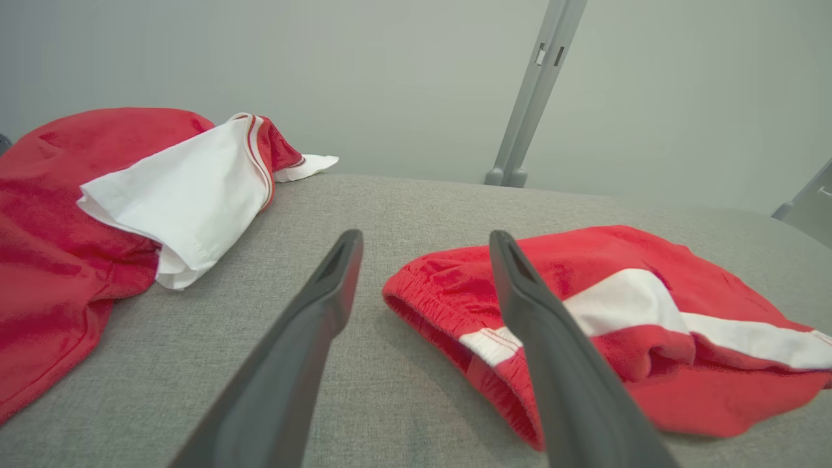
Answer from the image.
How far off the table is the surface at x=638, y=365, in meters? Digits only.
0.064

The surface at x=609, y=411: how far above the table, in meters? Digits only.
0.127

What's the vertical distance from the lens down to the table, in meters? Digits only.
0.180

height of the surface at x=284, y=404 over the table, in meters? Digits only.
0.115

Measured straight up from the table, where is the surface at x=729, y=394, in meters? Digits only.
0.025

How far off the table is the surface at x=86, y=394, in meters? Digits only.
0.000

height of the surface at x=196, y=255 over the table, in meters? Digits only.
0.034

